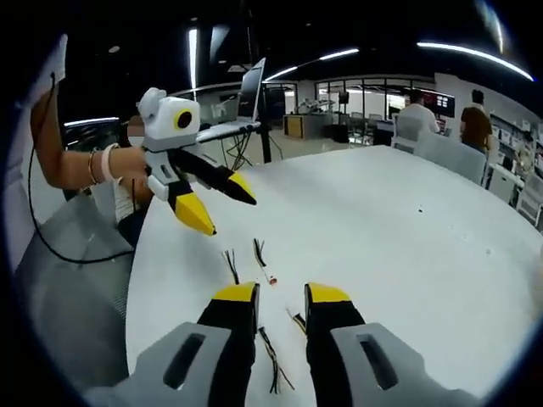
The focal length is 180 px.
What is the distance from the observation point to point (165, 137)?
0.563 ft

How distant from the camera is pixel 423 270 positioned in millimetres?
190

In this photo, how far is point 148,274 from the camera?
0.226 meters

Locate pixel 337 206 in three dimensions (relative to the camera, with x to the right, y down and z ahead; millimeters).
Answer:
(126, 1, 364)

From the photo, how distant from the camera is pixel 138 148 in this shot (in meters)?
0.178

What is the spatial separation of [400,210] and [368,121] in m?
4.731

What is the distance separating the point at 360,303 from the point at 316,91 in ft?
21.514

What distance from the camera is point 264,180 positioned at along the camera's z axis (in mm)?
515

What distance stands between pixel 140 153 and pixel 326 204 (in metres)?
0.351

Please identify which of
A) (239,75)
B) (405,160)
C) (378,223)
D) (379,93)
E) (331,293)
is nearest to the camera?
(331,293)

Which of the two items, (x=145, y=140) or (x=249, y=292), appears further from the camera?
(x=145, y=140)

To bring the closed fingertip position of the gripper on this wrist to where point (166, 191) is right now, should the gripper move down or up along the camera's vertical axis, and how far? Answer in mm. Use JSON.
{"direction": "up", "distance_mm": 71}

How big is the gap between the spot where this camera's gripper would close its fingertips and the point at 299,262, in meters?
0.122

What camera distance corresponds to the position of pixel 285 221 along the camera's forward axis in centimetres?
33.3

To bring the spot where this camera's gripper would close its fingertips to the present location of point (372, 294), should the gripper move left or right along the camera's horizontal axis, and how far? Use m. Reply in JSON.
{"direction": "right", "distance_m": 0.106}

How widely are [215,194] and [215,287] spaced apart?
0.958 feet

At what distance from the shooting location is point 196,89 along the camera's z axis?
437.5 cm

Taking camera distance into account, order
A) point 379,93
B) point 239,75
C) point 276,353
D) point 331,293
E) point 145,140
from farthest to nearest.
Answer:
point 239,75 > point 379,93 > point 145,140 > point 276,353 > point 331,293

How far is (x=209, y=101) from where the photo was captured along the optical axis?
469.2cm

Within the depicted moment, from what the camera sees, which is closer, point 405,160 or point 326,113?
point 405,160

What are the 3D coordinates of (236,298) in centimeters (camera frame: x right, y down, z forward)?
(-2.2, 5.0, 8.7)

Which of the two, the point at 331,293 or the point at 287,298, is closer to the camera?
the point at 331,293

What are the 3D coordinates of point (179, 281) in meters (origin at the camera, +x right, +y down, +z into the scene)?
(-0.143, 0.111, 0.218)

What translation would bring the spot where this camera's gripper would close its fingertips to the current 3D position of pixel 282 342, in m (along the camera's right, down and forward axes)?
(-0.005, 0.086, 0.018)

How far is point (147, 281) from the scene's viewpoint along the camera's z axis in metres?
0.213

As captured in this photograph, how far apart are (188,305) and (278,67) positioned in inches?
236.50

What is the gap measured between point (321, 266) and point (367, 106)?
5499mm
